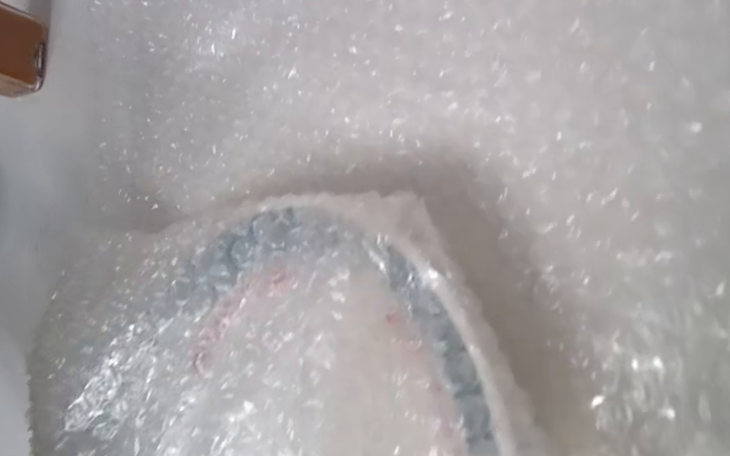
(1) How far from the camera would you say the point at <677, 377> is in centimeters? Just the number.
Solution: 12.6
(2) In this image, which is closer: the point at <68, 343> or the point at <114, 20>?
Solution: point at <68, 343>
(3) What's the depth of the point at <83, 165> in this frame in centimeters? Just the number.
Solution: 35.3
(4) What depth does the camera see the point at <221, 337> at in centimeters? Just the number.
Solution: 20.7
